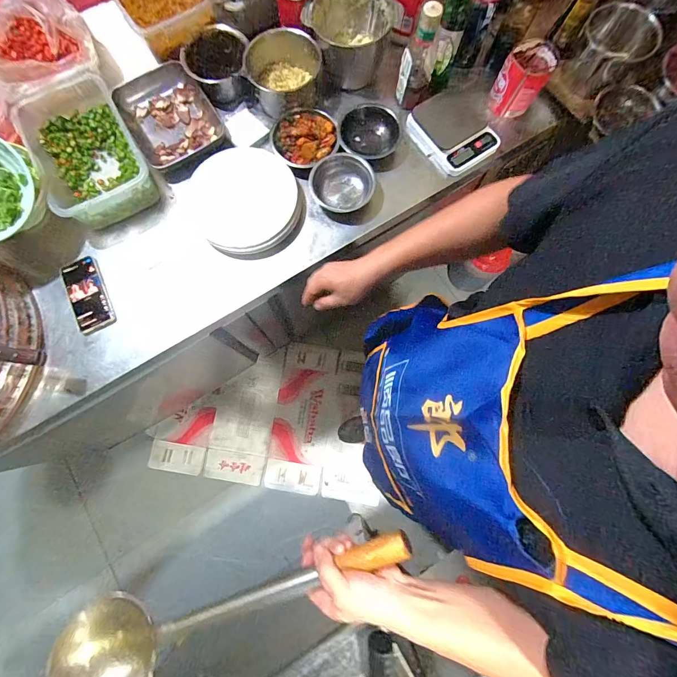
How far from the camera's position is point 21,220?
2.118 feet

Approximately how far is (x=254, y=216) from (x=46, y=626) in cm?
174.9

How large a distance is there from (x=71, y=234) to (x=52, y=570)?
1441 mm

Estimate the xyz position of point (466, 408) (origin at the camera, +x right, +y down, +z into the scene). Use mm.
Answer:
(114, 62, 308)

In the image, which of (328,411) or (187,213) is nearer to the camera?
(187,213)

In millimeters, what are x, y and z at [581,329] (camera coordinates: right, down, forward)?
(170, -7, 243)

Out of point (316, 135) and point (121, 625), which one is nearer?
point (121, 625)

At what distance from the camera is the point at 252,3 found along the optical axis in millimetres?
713

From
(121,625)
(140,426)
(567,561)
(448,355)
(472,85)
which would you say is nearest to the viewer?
(567,561)

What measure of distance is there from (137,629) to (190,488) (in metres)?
1.003

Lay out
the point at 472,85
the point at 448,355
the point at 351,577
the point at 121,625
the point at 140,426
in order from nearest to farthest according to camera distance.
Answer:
1. the point at 448,355
2. the point at 351,577
3. the point at 121,625
4. the point at 472,85
5. the point at 140,426

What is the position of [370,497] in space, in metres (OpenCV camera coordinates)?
(0.125, 0.627, 1.363)

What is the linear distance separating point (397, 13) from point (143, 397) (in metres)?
1.434

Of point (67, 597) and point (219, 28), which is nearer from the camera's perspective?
point (219, 28)

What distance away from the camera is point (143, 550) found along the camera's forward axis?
134.4cm

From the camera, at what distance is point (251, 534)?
1.311m

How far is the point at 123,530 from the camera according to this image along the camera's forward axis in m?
1.358

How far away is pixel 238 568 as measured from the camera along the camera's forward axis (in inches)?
49.72

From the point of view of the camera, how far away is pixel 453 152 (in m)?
0.785

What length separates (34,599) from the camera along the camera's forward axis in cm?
132.3

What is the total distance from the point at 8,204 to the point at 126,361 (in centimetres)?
37.0

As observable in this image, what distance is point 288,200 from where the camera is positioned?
29.59 inches

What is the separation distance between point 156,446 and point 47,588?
2.272 feet
